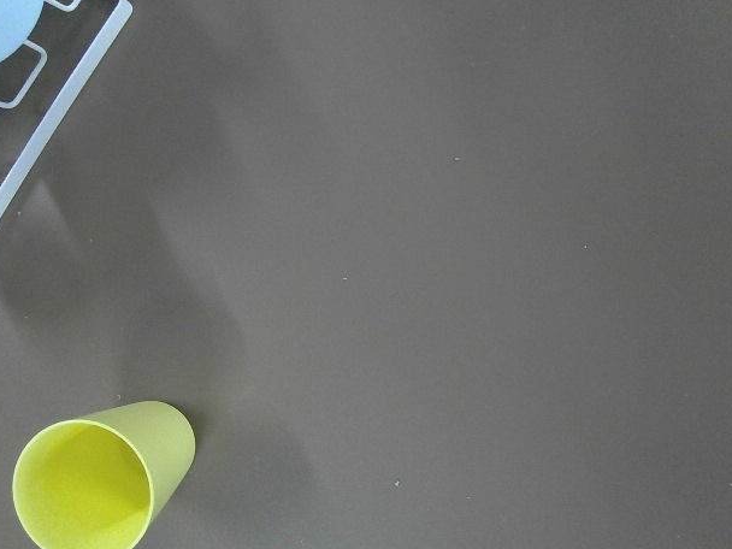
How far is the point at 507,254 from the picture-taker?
0.34 m

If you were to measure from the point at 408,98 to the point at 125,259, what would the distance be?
20.5 cm

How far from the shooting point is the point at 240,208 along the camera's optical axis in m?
0.35

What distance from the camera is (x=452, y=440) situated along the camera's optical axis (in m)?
0.34

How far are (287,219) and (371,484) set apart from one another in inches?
6.83

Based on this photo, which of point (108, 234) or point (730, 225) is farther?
point (108, 234)

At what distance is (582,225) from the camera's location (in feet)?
1.10

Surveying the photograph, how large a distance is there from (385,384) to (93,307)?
194mm

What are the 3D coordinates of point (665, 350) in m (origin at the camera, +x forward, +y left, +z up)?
(0.332, -0.179, -0.046)

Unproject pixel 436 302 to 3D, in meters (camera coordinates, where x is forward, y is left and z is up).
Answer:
(0.343, -0.043, -0.017)

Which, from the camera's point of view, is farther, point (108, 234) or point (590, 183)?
point (108, 234)

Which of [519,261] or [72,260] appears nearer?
[519,261]

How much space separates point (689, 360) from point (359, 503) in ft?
0.72

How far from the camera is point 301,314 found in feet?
1.15

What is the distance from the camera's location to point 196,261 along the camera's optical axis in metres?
0.35

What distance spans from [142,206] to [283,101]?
111mm

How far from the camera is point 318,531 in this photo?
0.35 metres

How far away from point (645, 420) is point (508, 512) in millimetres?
100

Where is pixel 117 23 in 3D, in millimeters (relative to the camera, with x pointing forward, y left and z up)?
(353, 156, 157)

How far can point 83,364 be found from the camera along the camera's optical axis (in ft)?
1.19

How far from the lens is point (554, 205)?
33.6 centimetres
